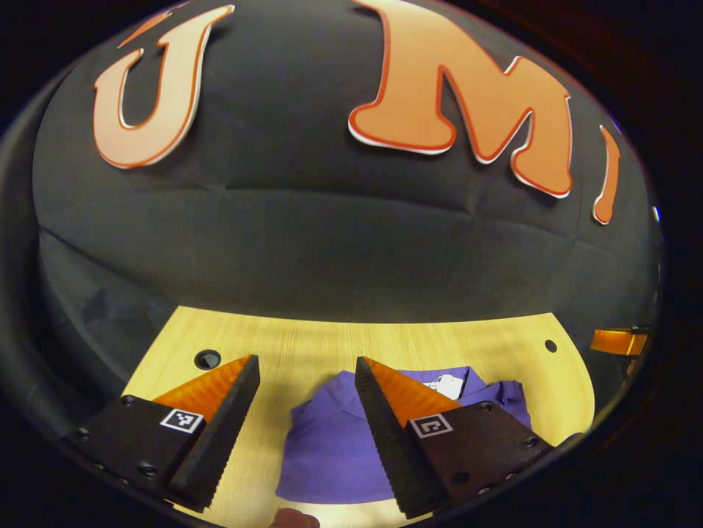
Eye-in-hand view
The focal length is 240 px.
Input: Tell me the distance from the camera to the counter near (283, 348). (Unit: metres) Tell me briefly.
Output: Somewhere near 0.441 metres.
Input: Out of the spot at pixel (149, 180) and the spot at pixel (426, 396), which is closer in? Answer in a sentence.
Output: The spot at pixel (426, 396) sits closer.
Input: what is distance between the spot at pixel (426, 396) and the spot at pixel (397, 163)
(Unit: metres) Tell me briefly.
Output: 0.292 metres
